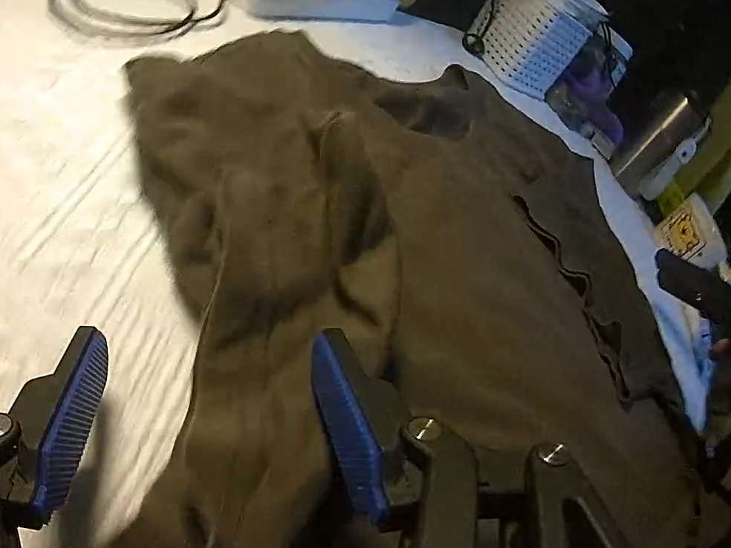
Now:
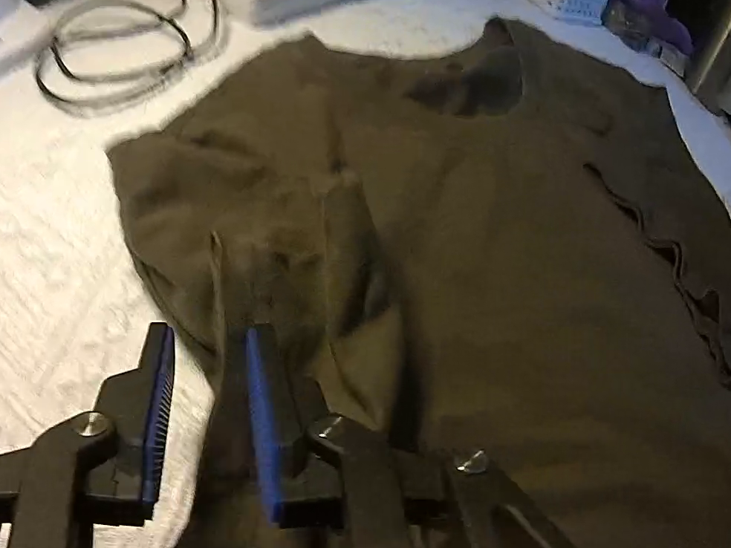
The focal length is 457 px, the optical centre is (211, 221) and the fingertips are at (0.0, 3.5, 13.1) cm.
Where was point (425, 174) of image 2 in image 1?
[387, 165]
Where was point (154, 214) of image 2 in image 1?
[176, 122]
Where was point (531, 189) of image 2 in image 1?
[468, 201]
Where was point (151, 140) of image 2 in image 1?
[174, 64]
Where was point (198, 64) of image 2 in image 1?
[199, 30]
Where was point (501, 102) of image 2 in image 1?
[450, 131]
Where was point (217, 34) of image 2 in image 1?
[219, 11]
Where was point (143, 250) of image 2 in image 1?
[163, 150]
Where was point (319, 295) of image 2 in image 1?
[321, 220]
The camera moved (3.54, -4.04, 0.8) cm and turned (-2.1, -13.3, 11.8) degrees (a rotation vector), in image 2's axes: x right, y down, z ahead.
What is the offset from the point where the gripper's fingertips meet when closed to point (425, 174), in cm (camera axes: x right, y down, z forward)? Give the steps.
In image 1: (387, 165)
Lens distortion: large, but it has little effect on this depth
With the camera's turn undone = (387, 165) rotated by (2.1, 13.3, -11.8) degrees = (504, 88)
Parallax in y = 88 − 174 = -86 px
Pixels from centre = 88 − 221 = -133 px
Depth = (focal length × move down − pixels from centre × move ahead) / parallax = (457 × (-4.04) − (-133) × 0.8) / (-86) = (-1846.28 − (-106.4)) / (-86) = -1739.88 / (-86) = 20.2 cm
Right of the camera ≈ 10.3 cm
Down from the camera ≈ -2.3 cm
From the fingertips = (right, down, depth) − fingertips = (10.3, -2.3, 20.2) − (0.0, 3.5, 13.1) = (10.3, -5.8, 7.1) cm
Between the fingers? no
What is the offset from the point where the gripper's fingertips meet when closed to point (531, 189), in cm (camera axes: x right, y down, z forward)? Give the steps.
In image 1: (468, 201)
Lens distortion: too large to triangulate
Depth by eye ≈ 19.0 cm
Right of the camera ≈ 16.3 cm
Down from the camera ≈ -1.6 cm
From the fingertips = (right, down, depth) − fingertips = (16.3, -1.6, 19.0) − (0.0, 3.5, 13.1) = (16.3, -5.1, 5.9) cm
Between the fingers? no
